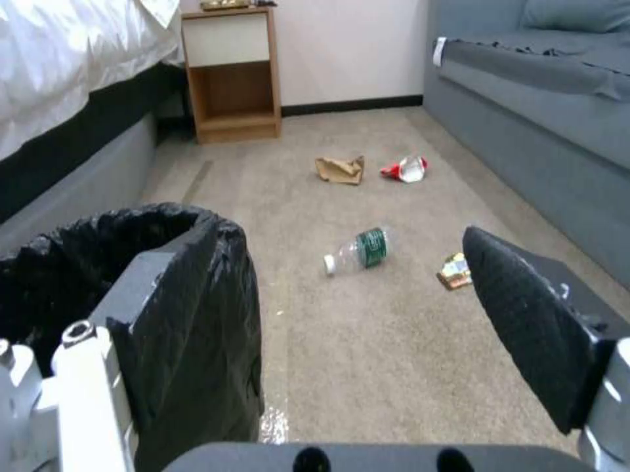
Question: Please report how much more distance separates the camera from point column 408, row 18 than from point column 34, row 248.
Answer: Approximately 1.351 meters.

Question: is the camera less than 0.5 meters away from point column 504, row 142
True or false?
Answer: False.

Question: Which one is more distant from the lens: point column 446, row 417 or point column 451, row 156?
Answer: Point column 451, row 156.

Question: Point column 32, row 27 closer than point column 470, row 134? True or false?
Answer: True.

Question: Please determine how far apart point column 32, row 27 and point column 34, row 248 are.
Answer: Approximately 0.469 meters.

